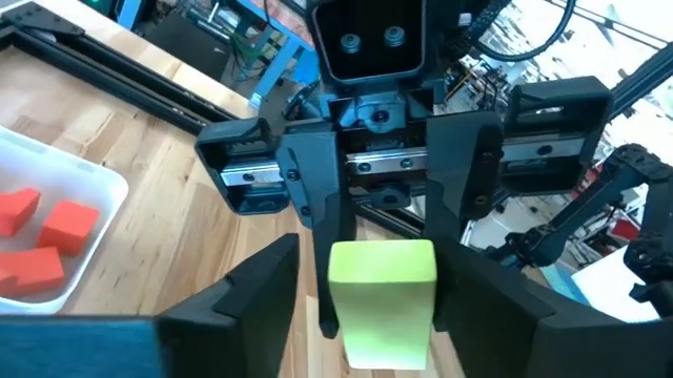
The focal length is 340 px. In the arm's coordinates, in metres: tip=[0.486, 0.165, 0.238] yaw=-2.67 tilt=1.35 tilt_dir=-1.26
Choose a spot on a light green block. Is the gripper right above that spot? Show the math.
Light green block: pixel (382, 274)
Going straight down, the gripper lands at: (368, 252)
Error right in the image: about 0.004 m
Error up in the image: about -0.008 m
Image right, in the arm's axes = (cos(yaw), sin(yaw)) = (cos(-2.67), sin(-2.67)) = (-0.891, -0.454)
Image up, in the arm's axes = (-sin(yaw), cos(yaw)) = (0.454, -0.891)
Move = error right * image right + error up * image up = 0.004 * (-0.891, -0.454) + (-0.008) * (0.454, -0.891) = (-0.007, 0.005) m
Target = tip + move = (0.486, 0.165) + (-0.007, 0.005) = (0.479, 0.170) m
Length of the move = sqrt((-0.007)^2 + 0.005^2) = 0.009 m
Lined up (within 0.02 m)? 0.009 < 0.02, so yes
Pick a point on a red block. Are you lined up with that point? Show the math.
Red block: pixel (34, 264)
Going straight down, the gripper lands at: (368, 252)
Error right in the image: about -0.131 m
Error up in the image: about 0.096 m (measured in the arm's xy plane; from this camera angle, the point appears below the landing spot)
Image right, in the arm's axes = (cos(yaw), sin(yaw)) = (cos(-2.67), sin(-2.67)) = (-0.891, -0.454)
Image up, in the arm's axes = (-sin(yaw), cos(yaw)) = (0.454, -0.891)
Move = error right * image right + error up * image up = -0.131 * (-0.891, -0.454) + 0.096 * (0.454, -0.891) = (0.160, -0.026) m
Target = tip + move = (0.486, 0.165) + (0.160, -0.026) = (0.646, 0.139) m
Length of the move = sqrt(0.160^2 + (-0.026)^2) = 0.162 m
Lined up (within 0.02 m)? 0.162 >= 0.02, so no
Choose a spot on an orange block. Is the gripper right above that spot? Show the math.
Orange block: pixel (70, 219)
Going straight down, the gripper lands at: (368, 252)
Error right in the image: about -0.131 m
Error up in the image: about 0.134 m
Image right, in the arm's axes = (cos(yaw), sin(yaw)) = (cos(-2.67), sin(-2.67)) = (-0.891, -0.454)
Image up, in the arm's axes = (-sin(yaw), cos(yaw)) = (0.454, -0.891)
Move = error right * image right + error up * image up = -0.131 * (-0.891, -0.454) + 0.134 * (0.454, -0.891) = (0.178, -0.060) m
Target = tip + move = (0.486, 0.165) + (0.178, -0.060) = (0.664, 0.105) m
Length of the move = sqrt(0.178^2 + (-0.060)^2) = 0.188 m
Lined up (within 0.02 m)? 0.188 >= 0.02, so no
